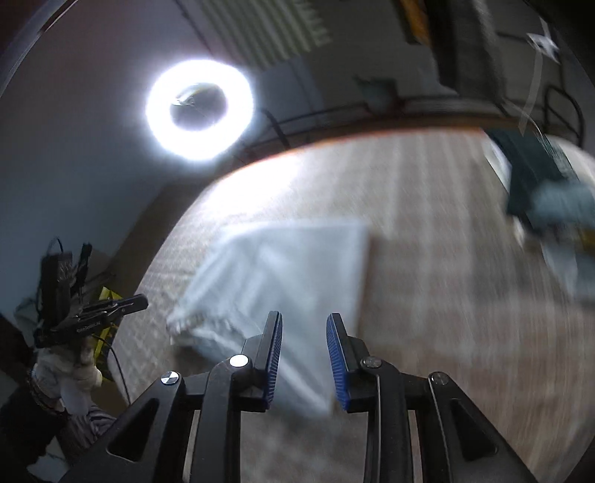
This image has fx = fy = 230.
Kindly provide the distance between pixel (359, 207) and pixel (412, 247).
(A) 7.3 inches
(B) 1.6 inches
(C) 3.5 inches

C

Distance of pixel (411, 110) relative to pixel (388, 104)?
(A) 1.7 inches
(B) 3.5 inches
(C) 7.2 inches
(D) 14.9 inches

B

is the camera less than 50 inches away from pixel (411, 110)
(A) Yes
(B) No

A

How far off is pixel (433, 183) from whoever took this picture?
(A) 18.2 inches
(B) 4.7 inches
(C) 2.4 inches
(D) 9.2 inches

D

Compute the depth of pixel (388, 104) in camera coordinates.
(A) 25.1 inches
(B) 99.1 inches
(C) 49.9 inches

A

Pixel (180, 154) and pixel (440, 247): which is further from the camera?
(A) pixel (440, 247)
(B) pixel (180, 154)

B

